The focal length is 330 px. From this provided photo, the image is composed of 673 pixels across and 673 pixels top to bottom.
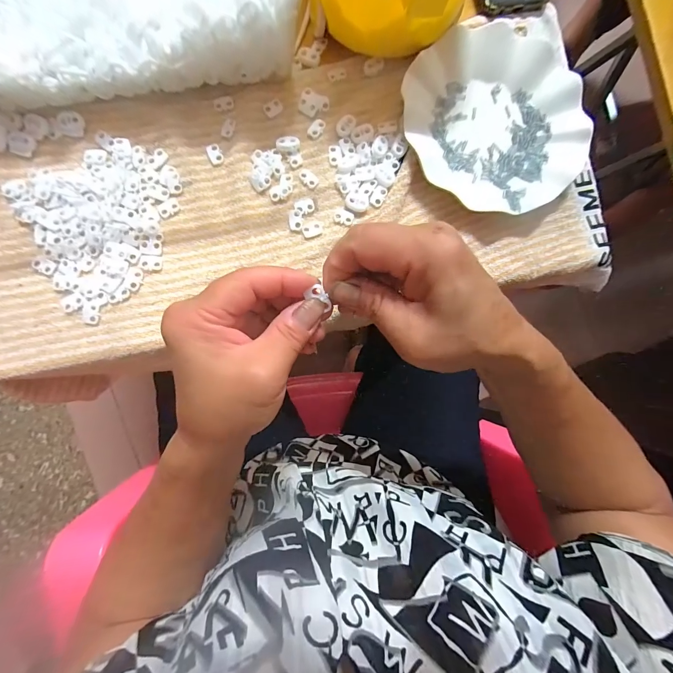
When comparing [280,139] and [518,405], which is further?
[280,139]

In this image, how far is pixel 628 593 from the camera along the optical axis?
18.5 cm

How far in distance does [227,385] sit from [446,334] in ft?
0.349

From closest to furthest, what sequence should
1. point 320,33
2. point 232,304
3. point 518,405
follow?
point 232,304 → point 518,405 → point 320,33

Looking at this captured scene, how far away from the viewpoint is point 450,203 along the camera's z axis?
328 mm

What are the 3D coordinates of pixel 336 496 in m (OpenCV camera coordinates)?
(0.000, 0.120, 0.245)

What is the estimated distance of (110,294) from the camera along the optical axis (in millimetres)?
286

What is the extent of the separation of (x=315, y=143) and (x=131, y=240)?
0.631ft

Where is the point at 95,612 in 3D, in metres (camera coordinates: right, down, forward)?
(-0.167, 0.192, 0.227)

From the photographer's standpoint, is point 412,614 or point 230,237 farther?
point 230,237

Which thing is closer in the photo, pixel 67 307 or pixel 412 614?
pixel 412 614

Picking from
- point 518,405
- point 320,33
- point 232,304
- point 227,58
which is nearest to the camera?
point 232,304

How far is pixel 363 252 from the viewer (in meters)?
0.162

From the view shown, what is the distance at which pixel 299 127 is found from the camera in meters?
0.316

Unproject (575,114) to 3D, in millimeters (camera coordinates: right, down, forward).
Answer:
(240, -223, 328)

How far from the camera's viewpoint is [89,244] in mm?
287

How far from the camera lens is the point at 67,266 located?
285 mm

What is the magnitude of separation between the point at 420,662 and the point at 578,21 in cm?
126.2

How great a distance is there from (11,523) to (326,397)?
798 millimetres

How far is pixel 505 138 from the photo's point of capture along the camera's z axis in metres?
0.336

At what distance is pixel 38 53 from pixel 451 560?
46.8cm

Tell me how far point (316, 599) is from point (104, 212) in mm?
333

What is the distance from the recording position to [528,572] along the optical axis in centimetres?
18.5
